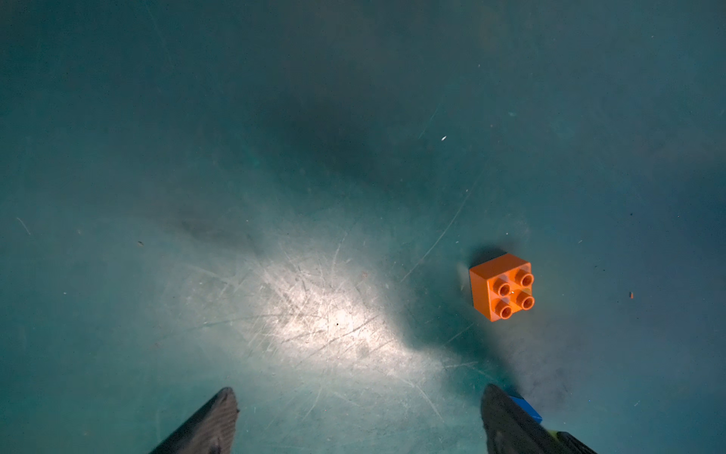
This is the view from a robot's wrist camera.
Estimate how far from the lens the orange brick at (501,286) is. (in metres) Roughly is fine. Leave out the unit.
0.16

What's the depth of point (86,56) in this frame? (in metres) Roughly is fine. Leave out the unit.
0.11

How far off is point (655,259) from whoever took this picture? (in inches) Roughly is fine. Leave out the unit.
8

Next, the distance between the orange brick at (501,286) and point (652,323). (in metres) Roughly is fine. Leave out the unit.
0.21

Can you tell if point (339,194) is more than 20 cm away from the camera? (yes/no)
No

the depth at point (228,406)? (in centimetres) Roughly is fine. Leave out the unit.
9

